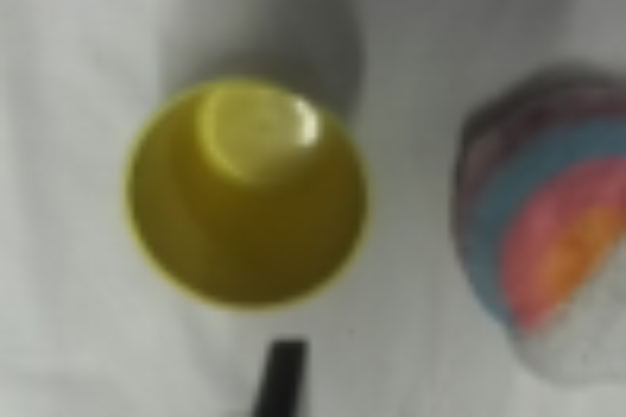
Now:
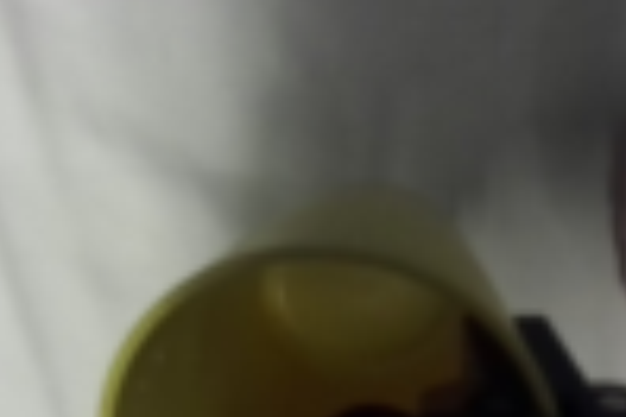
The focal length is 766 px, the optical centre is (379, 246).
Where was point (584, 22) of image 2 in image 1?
[454, 54]
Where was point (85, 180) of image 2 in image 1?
[81, 97]
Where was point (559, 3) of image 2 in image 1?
[440, 38]
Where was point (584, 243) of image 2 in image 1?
[432, 204]
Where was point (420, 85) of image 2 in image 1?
[336, 75]
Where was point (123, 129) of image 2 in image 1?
[116, 65]
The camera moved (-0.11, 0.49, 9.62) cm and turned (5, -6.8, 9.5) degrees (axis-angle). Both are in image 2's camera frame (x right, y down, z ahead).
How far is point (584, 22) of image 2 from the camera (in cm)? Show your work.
Match in image 1: (454, 54)
Lens distortion: small
Corrected for the turn = (454, 54) rotated by (-5, 6.8, -9.5) degrees = (517, 104)
Shift in y = 104 - 22 = 82 px
Pixels from centre = 104 - 246 = -142 px
Depth = (focal length * move down - pixels from centre * move ahead) / shift = (766 * 0.49 - (-142) * 9.62) / 82 = (375.34 - (-1366.04)) / 82 = 1741.38 / 82 = 21.2 cm
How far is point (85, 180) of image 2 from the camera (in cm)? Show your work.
Match in image 1: (81, 97)
Lens distortion: small
Corrected for the turn = (81, 97) rotated by (-5, 6.8, -9.5) degrees = (170, 211)
Shift in x = 170 - 85 = 85 px
Pixels from centre = 170 - 379 = -209 px
Depth = (focal length * move right - pixels from centre * move ahead) / shift = (766 * (-0.11) - (-209) * 9.62) / 85 = (-84.26 - (-2010.58)) / 85 = 1926.32 / 85 = 22.7 cm
